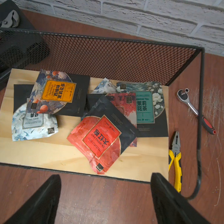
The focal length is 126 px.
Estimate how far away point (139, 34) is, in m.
0.43
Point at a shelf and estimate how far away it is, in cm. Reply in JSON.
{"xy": [30, 151], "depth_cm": 20.7}
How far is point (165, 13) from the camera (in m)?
0.35
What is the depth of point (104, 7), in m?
0.39
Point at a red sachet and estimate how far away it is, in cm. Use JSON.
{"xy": [98, 139], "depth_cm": 20.0}
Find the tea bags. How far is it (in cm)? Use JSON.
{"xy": [57, 93], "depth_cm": 21.8}
